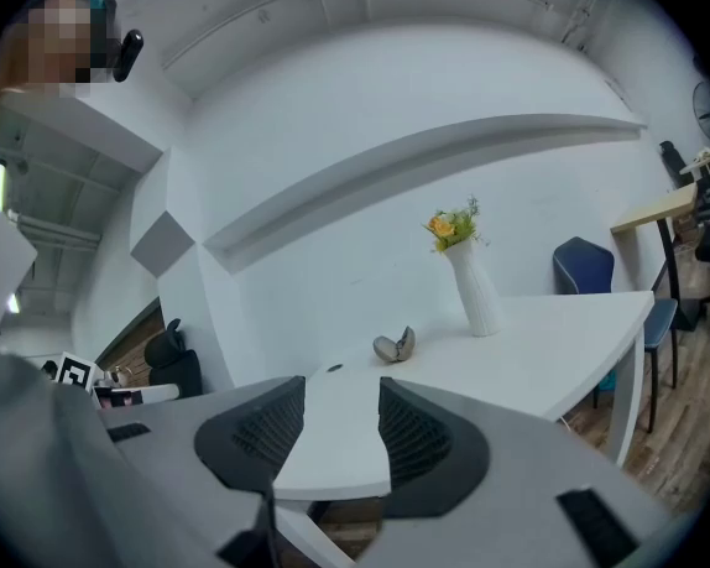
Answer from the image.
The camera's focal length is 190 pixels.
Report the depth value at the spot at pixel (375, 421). 27.0cm.
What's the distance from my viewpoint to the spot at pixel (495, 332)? The camera is 39.8cm from the spot at pixel (495, 332).
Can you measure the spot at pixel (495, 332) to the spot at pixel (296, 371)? Roughly 78.7cm in a straight line.
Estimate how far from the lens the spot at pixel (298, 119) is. 71.5cm from the camera.
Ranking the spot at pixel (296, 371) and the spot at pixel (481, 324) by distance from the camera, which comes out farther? It would be the spot at pixel (296, 371).
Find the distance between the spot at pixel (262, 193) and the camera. That's 70.0cm.
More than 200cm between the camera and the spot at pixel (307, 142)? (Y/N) N
